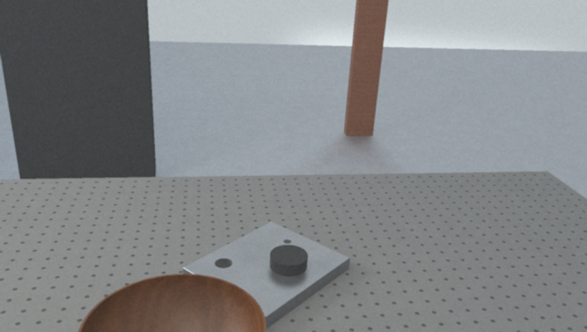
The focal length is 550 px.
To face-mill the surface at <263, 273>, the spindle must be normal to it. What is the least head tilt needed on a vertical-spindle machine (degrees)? 0°
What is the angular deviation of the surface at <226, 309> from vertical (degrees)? 34°
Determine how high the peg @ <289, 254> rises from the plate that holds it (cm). 1.3 cm
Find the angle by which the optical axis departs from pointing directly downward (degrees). 67°
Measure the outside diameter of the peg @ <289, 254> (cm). 3.9 cm
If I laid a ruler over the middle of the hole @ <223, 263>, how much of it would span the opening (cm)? 1.8 cm
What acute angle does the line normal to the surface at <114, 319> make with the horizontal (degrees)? 30°
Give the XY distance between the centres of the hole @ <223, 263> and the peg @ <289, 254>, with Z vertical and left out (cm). 6.7 cm
